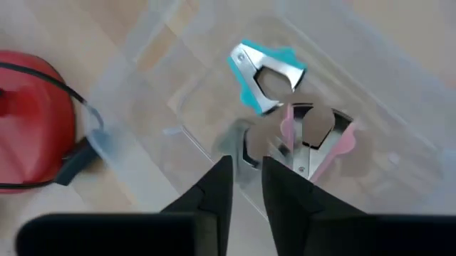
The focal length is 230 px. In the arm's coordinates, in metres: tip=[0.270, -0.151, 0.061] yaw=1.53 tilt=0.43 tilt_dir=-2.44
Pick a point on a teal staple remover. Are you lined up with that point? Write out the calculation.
Teal staple remover: at (251, 57)
Spot straight below the gripper: (268, 148)
Offset right in the image ≈ -0.011 m
Offset up in the image ≈ 0.067 m
Image right, in the arm's axes = (cos(yaw), sin(yaw)) = (cos(1.53), sin(1.53)) = (0.041, 0.999)
Image up, in the arm's axes = (-sin(yaw), cos(yaw)) = (-0.999, 0.041)
Move = offset right × image right + offset up × image up = -0.011 × (0.041, 0.999) + 0.067 × (-0.999, 0.041) = (-0.067, -0.008) m
Goal = tip + move = (0.270, -0.151) + (-0.067, -0.008) = (0.203, -0.159) m
Length of the move = √((-0.067)² + (-0.008)²) = 0.067 m
Lined up (within 0.02 m)? 0.067 ≥ 0.02, so no
